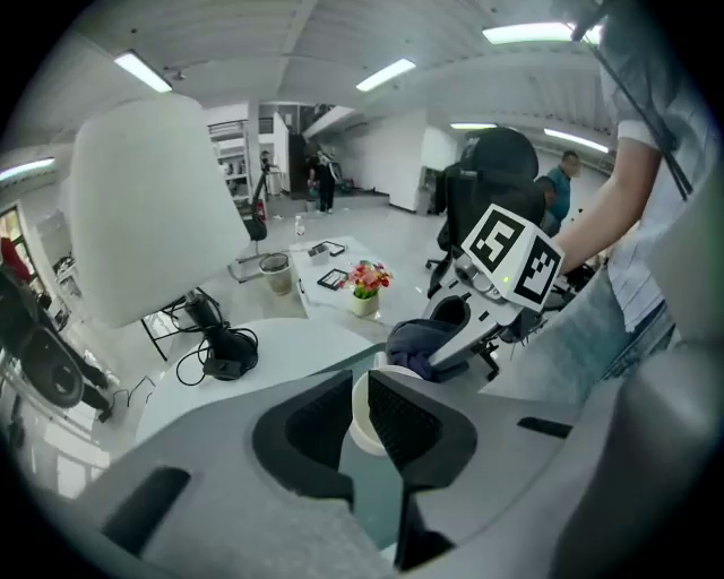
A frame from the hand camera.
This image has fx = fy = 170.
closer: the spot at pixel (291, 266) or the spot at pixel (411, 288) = spot at pixel (411, 288)
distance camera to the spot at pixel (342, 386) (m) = 0.1
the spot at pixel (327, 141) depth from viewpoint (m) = 4.6
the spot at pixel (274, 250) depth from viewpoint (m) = 2.2
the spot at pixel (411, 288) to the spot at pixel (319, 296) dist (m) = 0.4
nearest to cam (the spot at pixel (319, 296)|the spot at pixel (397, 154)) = spot at pixel (319, 296)
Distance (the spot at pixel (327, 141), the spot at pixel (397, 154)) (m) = 2.6
